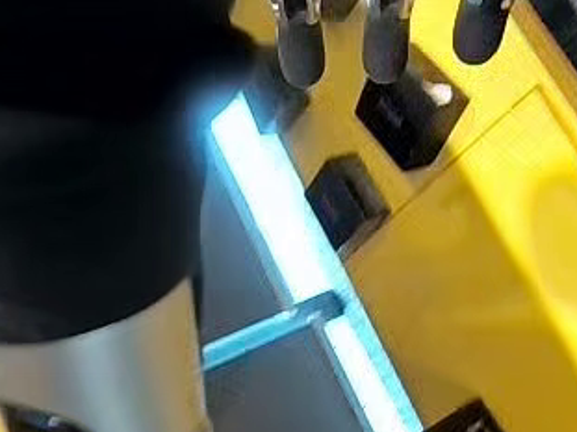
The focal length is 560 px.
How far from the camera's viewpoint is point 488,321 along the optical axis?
0.546 m

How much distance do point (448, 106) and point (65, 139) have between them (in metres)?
0.511

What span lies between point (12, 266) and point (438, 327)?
1.916ft

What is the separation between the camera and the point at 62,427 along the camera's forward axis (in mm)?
91

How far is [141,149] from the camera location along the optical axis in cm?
6.4

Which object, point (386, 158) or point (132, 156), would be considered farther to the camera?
point (386, 158)

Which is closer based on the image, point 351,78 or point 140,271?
point 140,271

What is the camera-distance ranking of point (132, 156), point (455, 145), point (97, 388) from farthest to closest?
point (455, 145), point (97, 388), point (132, 156)

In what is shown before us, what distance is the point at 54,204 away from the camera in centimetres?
6.4

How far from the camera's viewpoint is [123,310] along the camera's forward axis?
3.11 inches

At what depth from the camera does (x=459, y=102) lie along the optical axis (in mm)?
515

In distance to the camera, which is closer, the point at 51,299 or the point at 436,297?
the point at 51,299

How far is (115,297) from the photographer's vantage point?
7.7 cm

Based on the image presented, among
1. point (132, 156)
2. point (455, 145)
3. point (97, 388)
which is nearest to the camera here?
point (132, 156)

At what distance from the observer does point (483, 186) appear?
51.2cm

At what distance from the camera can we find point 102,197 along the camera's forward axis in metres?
0.065

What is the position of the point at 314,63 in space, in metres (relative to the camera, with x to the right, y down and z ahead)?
(0.008, -0.046, 0.166)

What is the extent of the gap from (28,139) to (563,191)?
494 millimetres

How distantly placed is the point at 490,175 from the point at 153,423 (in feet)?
1.522

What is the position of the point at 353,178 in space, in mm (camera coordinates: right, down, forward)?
(80, -46, 681)

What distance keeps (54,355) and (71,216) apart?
0.082 ft

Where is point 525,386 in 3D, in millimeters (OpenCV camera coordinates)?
(225, 161, 525)
